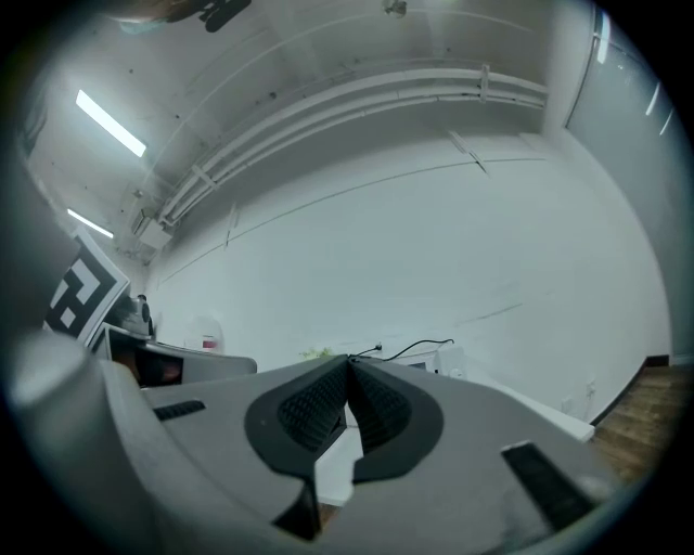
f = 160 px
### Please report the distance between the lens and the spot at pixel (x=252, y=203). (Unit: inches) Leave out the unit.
67.7

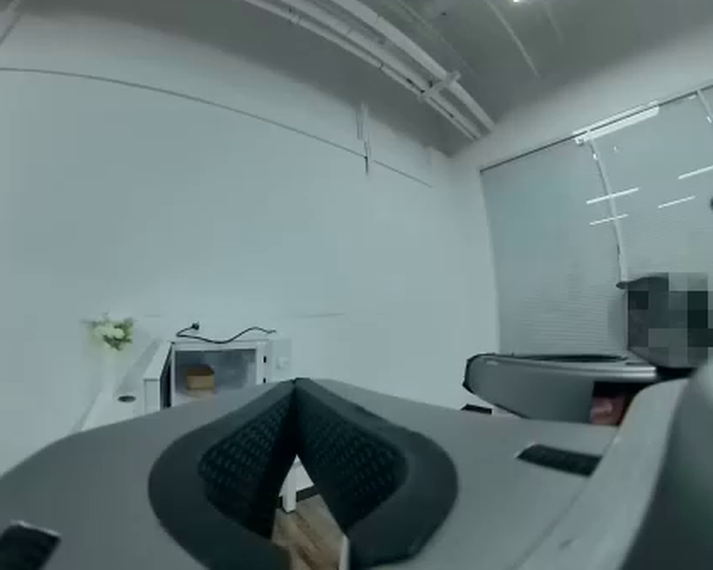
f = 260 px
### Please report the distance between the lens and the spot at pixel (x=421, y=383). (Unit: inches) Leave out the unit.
81.8

